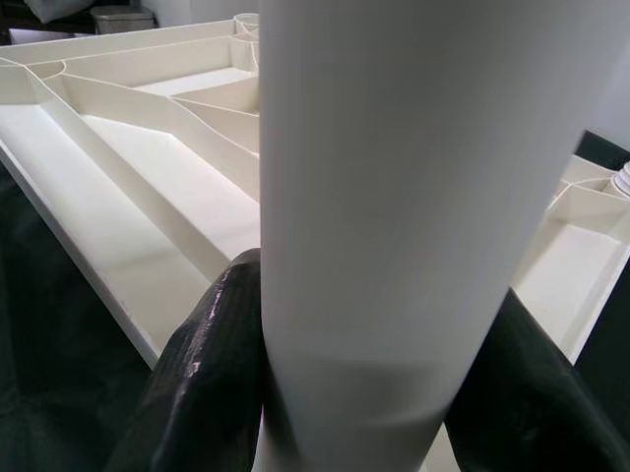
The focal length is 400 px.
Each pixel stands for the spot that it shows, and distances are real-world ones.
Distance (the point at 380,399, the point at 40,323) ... 0.238 m
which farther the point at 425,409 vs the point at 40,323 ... the point at 40,323
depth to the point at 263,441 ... 0.069 m
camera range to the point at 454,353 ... 0.056 m
